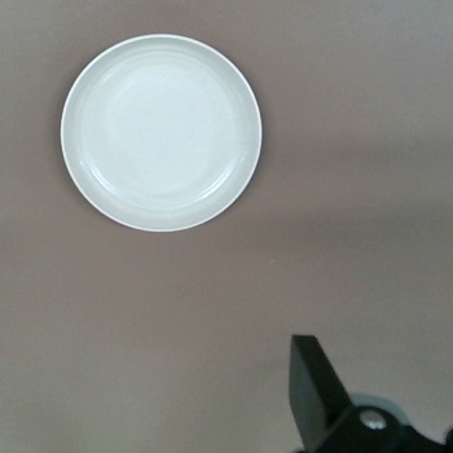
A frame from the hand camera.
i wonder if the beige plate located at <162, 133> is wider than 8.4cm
yes
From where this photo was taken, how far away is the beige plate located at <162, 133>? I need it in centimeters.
~51.5cm
